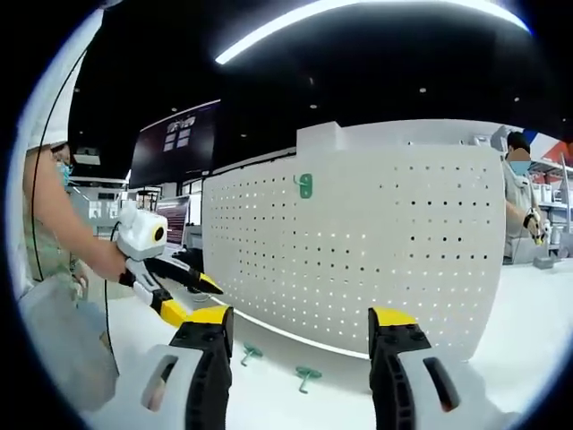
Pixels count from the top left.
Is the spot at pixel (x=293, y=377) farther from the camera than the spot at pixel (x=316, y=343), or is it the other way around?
The spot at pixel (x=316, y=343)

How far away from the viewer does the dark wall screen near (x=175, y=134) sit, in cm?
Approx. 67.6 cm

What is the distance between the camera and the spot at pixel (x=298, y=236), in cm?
Approx. 34.6 cm

